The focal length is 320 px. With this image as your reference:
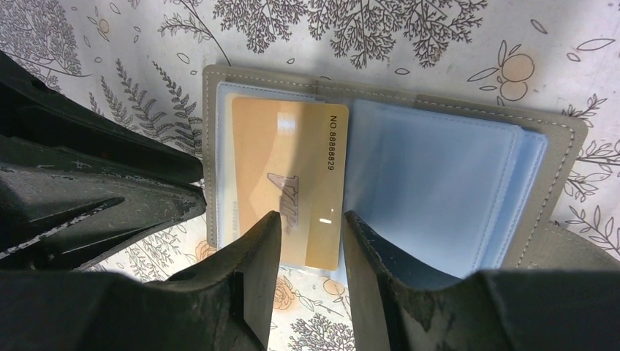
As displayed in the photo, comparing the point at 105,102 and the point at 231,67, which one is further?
the point at 105,102

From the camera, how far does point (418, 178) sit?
132 millimetres

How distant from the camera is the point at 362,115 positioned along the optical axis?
138 millimetres

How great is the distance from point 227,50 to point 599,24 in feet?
0.481

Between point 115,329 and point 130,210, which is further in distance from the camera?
point 130,210

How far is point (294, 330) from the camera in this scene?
0.202 meters

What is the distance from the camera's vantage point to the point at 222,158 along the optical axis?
6.65 inches

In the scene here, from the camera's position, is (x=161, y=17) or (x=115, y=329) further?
(x=161, y=17)

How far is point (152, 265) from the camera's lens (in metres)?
0.239

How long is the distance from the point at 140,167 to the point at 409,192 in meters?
0.132

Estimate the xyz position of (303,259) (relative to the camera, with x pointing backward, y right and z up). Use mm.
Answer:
(-165, -5, -42)

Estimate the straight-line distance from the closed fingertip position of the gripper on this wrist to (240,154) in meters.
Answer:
0.046

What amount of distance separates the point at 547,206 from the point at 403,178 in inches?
2.21

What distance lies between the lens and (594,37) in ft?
0.338

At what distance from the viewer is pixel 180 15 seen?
159 millimetres

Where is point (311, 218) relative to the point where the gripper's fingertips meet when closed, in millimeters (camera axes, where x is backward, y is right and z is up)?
(-6, 0, -1)

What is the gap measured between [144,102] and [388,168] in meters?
0.149

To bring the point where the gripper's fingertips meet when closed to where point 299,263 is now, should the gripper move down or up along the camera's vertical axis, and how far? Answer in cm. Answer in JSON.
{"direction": "down", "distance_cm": 2.6}

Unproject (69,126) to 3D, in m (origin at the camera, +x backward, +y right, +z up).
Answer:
(-0.140, -0.110, 0.024)

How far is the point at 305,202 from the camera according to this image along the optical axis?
0.153 metres

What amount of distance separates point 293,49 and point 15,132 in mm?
126

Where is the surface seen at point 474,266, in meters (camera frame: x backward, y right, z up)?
(-0.133, 0.068, -0.037)

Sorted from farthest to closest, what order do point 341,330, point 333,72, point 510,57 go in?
point 341,330
point 333,72
point 510,57

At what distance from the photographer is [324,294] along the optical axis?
0.183 metres

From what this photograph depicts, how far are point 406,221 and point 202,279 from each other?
0.316 feet

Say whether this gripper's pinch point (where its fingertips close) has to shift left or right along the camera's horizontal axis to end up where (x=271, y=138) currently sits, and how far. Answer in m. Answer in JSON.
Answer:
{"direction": "left", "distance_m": 0.018}

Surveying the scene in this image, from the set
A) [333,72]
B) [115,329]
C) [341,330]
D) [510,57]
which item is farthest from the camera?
[341,330]
